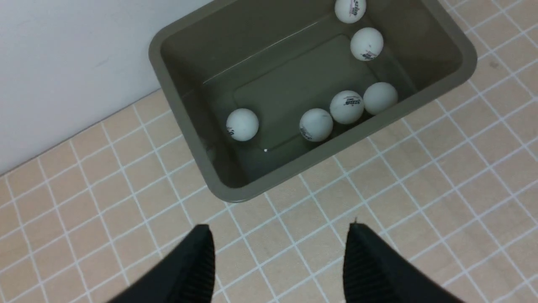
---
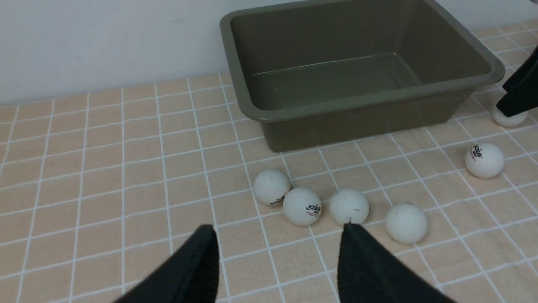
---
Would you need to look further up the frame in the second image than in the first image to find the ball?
no
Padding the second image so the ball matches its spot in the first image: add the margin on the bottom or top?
bottom
